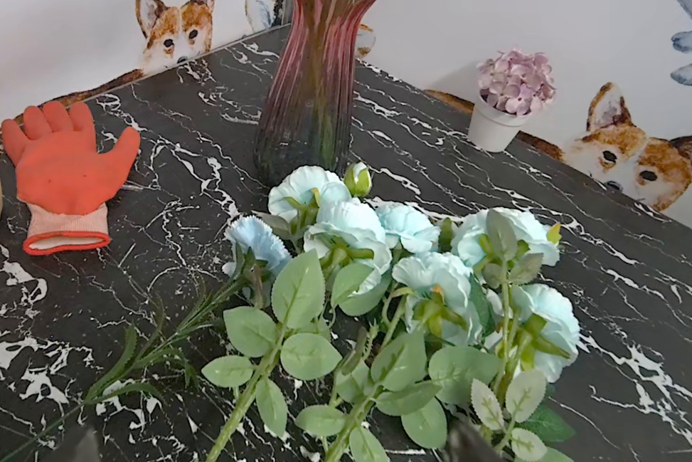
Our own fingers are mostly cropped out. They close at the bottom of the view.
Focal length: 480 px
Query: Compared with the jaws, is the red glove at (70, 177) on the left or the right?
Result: left
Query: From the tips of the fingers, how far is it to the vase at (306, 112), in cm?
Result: 37.0 cm
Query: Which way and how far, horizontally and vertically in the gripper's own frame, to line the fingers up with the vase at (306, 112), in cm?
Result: 2.9 cm to the right and 6.0 cm down
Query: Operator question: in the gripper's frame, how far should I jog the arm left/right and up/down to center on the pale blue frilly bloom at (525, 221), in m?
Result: 0.198 m to the right and 0.110 m down
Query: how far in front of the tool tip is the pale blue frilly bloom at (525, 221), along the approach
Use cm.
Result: 26.2 cm
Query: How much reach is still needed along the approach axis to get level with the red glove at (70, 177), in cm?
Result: 34.0 cm
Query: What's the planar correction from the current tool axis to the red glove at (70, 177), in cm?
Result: 19.3 cm to the left and 11.2 cm down
